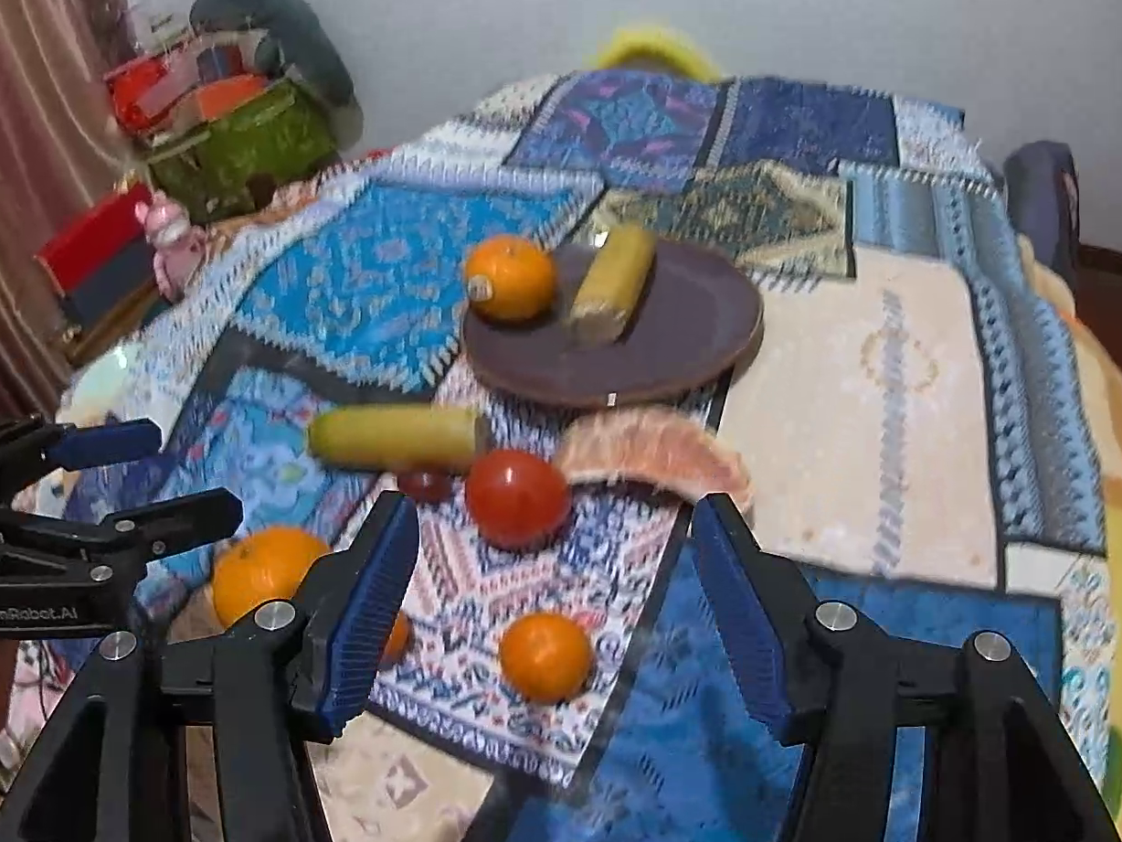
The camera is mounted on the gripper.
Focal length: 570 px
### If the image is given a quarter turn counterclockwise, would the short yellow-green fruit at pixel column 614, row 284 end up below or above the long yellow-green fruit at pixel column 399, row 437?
Above.

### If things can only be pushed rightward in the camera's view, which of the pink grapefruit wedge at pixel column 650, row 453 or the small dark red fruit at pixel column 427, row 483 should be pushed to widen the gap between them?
The pink grapefruit wedge.

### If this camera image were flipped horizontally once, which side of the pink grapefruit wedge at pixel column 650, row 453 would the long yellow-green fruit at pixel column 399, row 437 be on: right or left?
Right.

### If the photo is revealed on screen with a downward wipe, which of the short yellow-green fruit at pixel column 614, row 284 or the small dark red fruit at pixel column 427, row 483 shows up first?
The short yellow-green fruit.

